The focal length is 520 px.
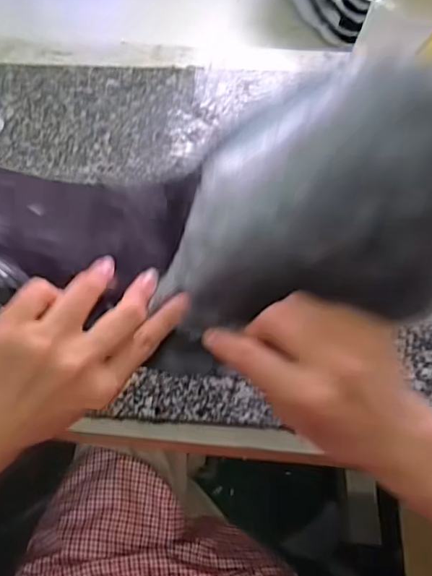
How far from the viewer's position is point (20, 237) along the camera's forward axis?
318mm

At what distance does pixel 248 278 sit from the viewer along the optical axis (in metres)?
0.316

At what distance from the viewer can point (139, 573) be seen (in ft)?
1.686

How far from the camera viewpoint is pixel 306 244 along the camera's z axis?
0.989 ft

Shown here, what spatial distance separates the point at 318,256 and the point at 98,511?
1.332 feet

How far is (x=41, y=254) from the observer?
1.039 feet

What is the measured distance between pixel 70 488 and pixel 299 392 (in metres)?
0.404

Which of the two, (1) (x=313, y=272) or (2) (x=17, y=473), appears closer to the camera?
(1) (x=313, y=272)

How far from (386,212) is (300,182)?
47mm

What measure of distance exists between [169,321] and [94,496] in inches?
13.06

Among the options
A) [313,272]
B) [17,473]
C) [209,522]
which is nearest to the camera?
[313,272]

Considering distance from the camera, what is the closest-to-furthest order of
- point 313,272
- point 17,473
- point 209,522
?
1. point 313,272
2. point 209,522
3. point 17,473

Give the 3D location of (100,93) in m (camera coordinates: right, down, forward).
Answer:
(-0.146, -0.236, 0.631)

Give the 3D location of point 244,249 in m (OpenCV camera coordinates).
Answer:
(0.014, -0.021, 0.312)

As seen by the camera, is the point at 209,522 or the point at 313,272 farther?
the point at 209,522

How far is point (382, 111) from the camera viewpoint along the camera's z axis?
28.3cm

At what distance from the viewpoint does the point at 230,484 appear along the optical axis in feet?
3.812

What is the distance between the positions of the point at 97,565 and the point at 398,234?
44.0 cm

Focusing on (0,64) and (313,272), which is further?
(0,64)

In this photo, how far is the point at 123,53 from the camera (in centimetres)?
69.7

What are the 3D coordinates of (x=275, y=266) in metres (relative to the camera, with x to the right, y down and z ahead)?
(0.032, -0.011, 0.310)

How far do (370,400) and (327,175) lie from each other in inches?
4.80

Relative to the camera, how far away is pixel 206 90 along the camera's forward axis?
64.3 centimetres
